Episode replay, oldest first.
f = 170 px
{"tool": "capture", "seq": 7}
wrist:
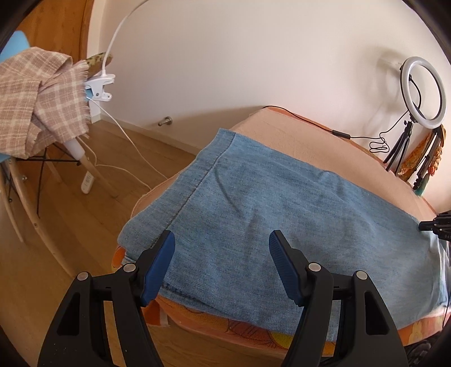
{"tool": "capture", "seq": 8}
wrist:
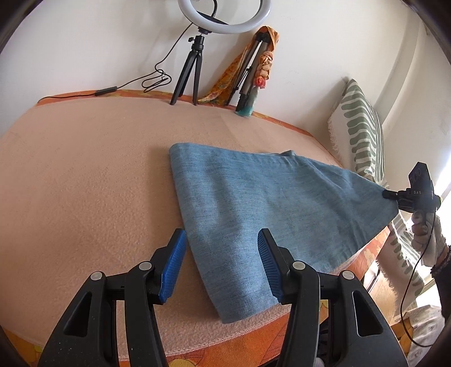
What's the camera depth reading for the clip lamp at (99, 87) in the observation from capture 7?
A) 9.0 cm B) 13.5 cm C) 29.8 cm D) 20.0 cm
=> C)
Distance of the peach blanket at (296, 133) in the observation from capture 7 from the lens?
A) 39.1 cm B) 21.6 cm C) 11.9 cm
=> A)
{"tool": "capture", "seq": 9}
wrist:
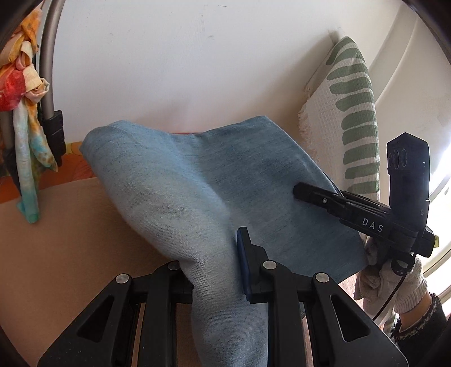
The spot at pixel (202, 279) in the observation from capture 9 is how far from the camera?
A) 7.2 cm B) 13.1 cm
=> A)
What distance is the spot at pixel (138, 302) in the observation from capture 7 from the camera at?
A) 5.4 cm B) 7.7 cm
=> A)
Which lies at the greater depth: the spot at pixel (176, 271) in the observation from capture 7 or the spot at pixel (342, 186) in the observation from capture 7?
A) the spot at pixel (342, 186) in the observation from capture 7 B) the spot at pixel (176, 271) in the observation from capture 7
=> A)
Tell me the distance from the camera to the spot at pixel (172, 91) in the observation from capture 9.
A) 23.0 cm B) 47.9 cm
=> A)
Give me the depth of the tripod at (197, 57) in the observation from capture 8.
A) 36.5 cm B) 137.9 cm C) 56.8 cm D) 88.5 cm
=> A)
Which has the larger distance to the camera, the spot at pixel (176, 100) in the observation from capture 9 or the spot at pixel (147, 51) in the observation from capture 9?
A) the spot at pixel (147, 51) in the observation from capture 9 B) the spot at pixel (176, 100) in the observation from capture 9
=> B)
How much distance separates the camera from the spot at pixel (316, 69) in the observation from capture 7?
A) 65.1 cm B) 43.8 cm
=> B)
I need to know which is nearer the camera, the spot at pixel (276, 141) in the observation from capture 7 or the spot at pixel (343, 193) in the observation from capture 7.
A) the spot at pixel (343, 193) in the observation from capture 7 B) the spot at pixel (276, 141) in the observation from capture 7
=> A)
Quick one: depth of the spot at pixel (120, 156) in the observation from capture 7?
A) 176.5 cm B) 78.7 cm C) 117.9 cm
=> B)
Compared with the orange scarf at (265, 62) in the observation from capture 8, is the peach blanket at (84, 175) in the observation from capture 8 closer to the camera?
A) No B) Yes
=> B)
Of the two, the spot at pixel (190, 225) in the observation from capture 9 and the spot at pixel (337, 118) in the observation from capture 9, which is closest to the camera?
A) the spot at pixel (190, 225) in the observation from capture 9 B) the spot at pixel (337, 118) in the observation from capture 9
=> A)
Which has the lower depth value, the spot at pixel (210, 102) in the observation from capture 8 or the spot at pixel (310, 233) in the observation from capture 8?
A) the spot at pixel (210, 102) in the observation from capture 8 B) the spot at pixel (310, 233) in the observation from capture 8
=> B)
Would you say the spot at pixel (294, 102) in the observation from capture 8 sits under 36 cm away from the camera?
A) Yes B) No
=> B)
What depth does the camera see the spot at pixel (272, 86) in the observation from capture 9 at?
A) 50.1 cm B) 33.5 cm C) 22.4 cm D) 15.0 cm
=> B)
